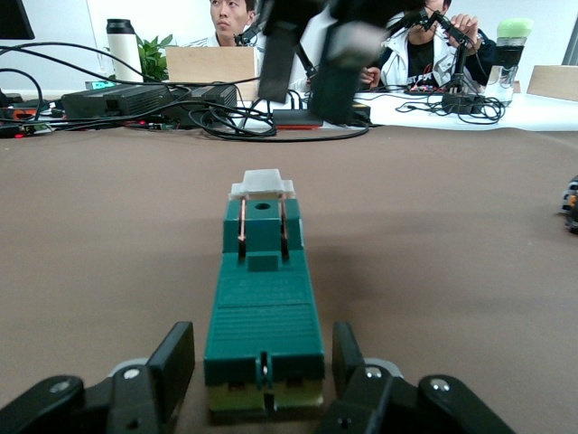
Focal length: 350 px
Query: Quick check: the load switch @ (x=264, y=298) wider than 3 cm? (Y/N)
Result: Y
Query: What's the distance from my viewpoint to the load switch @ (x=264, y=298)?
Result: 150 mm
